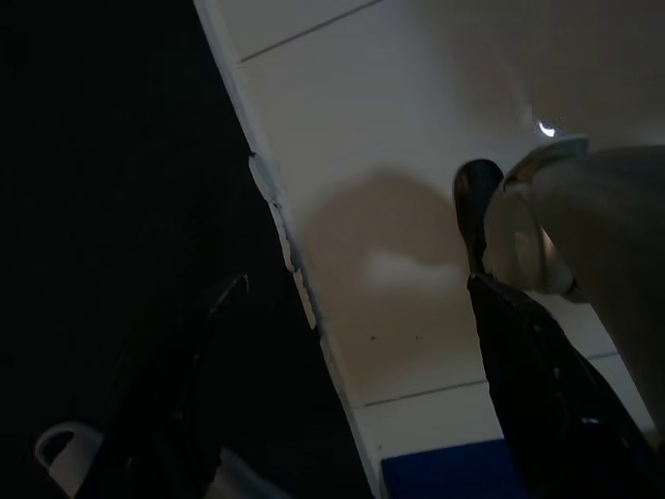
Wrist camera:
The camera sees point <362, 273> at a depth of 63.5cm.
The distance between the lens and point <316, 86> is 58.6cm.
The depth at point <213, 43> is 58.6cm.
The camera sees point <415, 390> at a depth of 67.1cm.
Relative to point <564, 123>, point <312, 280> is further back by 9.5cm.
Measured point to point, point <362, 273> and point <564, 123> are 34.0cm apart.
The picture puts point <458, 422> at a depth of 67.7cm.
